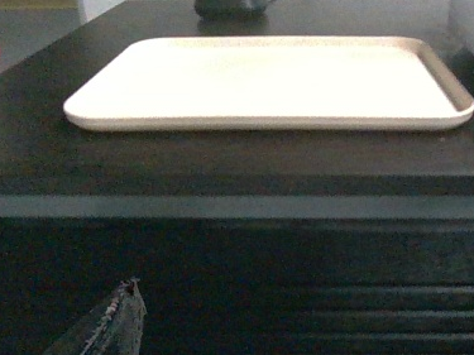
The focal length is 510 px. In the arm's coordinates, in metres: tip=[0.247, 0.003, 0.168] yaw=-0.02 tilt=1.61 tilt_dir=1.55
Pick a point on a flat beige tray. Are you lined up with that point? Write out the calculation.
Flat beige tray: at (267, 82)
Spot straight below the gripper: below the image
Gap right in the image ≈ -0.037 m
Gap up in the image ≈ 0.374 m
Image right, in the arm's axes = (cos(yaw), sin(yaw)) = (cos(-0.02), sin(-0.02)) = (1.000, -0.020)
Image up, in the arm's axes = (-sin(yaw), cos(yaw)) = (0.020, 1.000)
Move = gap right × image right + gap up × image up = -0.037 × (1.000, -0.020) + 0.374 × (0.020, 1.000) = (-0.030, 0.375) m
Goal = tip + move = (0.247, 0.003) + (-0.030, 0.375) = (0.217, 0.378) m
Distance to move = √((-0.030)² + 0.375²) = 0.376 m
Lined up (within 0.02 m)? 0.376 ≥ 0.02, so no
